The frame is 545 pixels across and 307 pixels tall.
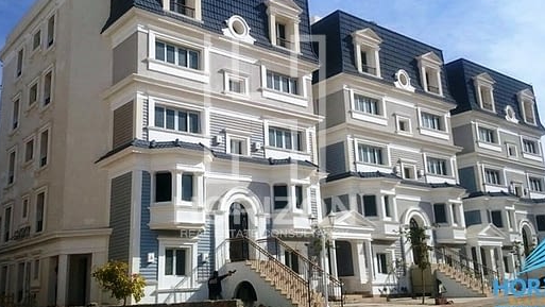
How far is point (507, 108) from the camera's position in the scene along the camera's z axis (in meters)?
46.6

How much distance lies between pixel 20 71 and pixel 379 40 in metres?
23.3

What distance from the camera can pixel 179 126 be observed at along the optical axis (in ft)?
82.3

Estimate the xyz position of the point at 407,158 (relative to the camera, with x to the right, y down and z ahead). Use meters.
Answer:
(9.00, 0.35, 36.57)

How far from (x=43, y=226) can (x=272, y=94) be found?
13.6 m

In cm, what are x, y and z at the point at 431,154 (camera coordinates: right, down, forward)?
(1112, 7, 3828)

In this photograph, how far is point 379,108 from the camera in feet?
118

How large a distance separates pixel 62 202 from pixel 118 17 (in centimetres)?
930

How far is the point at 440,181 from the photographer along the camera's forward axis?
38134 mm

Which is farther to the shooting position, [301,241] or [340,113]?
[340,113]

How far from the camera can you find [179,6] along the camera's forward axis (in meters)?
26.4

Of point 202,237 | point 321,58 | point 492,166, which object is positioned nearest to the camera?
point 202,237

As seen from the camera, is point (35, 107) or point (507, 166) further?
point (507, 166)

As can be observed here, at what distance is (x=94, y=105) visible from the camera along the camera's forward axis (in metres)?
26.9

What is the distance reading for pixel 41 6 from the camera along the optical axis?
31.6m

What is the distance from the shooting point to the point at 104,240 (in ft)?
78.7

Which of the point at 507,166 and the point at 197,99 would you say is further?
the point at 507,166

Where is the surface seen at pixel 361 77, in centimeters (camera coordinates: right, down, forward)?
(565, -485, 3451)

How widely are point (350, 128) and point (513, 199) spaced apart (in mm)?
16965

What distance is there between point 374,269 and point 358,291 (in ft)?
6.04

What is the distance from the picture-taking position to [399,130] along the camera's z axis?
36.5m

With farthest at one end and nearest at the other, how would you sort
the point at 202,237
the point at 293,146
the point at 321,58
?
the point at 321,58, the point at 293,146, the point at 202,237

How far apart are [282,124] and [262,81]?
8.27 feet
